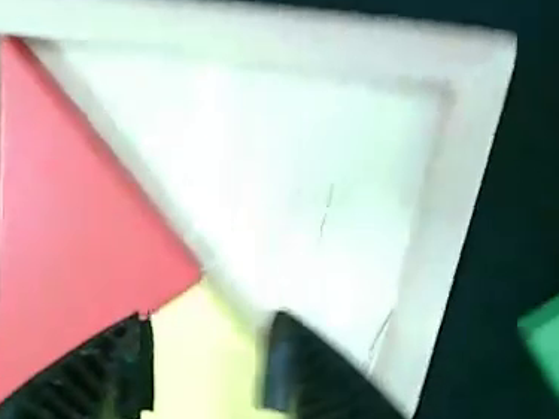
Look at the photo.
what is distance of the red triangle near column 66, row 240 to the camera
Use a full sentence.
In this image, the depth of the red triangle near column 66, row 240 is roughly 0.162m.
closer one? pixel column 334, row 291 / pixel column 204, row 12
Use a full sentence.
For pixel column 334, row 291 versus pixel column 204, row 12, closer to the camera is pixel column 204, row 12.
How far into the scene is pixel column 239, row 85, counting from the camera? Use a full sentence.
Along the camera's viewing axis, pixel column 239, row 85 is 0.153m out.
